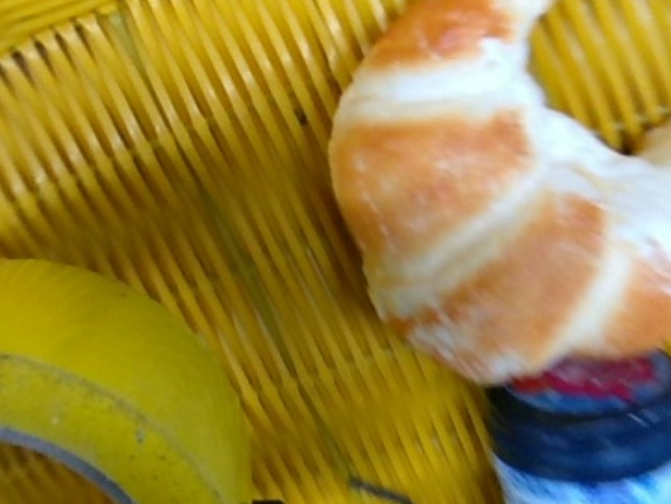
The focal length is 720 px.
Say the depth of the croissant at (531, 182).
About 151 millimeters.
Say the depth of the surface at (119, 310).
About 147 millimeters.
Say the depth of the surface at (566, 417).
About 177 millimeters.
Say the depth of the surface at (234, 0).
About 168 millimeters.
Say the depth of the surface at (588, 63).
About 184 millimeters.
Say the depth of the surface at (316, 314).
About 198 millimeters.
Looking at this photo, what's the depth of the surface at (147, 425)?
Estimated at 117 millimeters.
